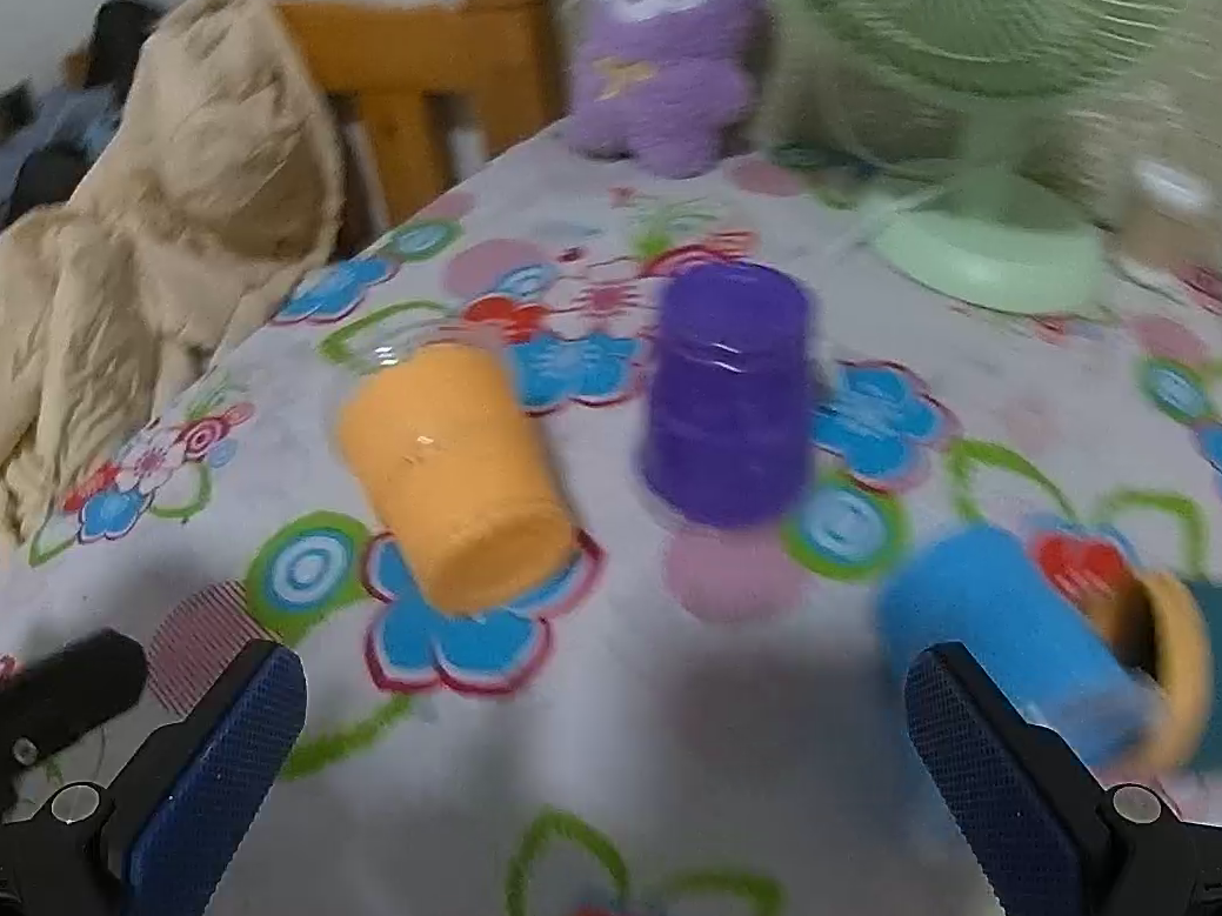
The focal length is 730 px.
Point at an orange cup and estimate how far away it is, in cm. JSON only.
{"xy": [463, 479], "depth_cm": 21.6}
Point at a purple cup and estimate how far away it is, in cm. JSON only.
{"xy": [728, 396], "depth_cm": 22.4}
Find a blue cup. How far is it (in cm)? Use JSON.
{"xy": [1022, 649], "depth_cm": 14.9}
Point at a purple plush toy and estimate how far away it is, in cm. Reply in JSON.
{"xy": [669, 26], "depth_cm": 42.0}
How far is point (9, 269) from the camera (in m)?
0.420
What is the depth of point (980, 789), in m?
0.081
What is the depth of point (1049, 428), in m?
0.287
